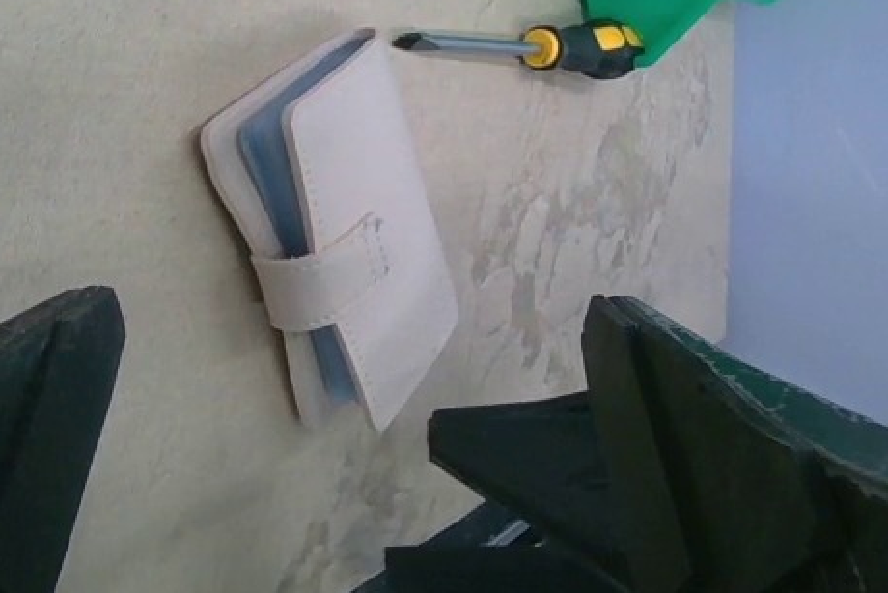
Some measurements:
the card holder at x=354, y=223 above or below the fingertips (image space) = above
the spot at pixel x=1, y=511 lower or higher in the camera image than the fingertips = lower
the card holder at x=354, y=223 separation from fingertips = 3 in
